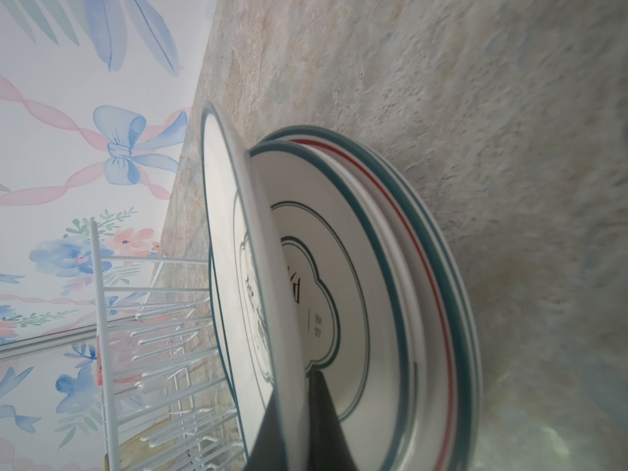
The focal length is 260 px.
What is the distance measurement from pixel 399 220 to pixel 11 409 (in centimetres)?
106.1

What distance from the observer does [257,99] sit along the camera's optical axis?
0.719 ft

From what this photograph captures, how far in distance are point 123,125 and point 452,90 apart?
0.426 m

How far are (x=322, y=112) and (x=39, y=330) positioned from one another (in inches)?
38.92

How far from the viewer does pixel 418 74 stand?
0.118 meters

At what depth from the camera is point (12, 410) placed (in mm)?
632

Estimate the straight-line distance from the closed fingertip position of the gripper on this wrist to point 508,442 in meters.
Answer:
0.080

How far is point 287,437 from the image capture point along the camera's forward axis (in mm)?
62

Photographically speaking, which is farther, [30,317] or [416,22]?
[30,317]

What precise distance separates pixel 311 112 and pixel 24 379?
1.031m

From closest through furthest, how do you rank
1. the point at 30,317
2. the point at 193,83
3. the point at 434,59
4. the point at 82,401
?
1. the point at 434,59
2. the point at 193,83
3. the point at 30,317
4. the point at 82,401

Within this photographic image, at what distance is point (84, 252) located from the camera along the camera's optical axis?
0.531m

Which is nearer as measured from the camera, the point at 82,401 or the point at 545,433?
the point at 545,433

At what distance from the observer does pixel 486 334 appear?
0.339 feet

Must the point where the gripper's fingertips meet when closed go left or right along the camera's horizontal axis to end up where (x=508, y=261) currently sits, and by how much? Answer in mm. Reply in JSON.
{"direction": "right", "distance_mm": 75}

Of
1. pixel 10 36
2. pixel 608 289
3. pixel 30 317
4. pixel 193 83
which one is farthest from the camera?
pixel 30 317

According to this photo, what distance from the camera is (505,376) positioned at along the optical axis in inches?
3.92

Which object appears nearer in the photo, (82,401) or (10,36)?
(10,36)

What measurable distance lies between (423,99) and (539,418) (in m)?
0.119

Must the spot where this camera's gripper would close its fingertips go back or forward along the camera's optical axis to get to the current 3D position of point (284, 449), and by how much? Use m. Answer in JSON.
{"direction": "back", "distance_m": 0.033}

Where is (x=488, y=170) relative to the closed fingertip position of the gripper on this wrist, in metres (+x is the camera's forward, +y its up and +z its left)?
(0.007, 0.073, -0.070)

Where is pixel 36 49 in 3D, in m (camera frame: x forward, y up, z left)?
(0.264, 0.186, 0.295)

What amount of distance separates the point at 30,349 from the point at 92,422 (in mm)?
260

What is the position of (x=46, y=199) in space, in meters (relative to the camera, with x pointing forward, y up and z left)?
(0.402, 0.054, 0.433)

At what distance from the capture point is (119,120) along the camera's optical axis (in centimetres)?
35.6

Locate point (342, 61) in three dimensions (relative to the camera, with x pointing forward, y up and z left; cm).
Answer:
(14.9, 9.1, -1.5)

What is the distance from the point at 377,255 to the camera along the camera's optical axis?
89 mm
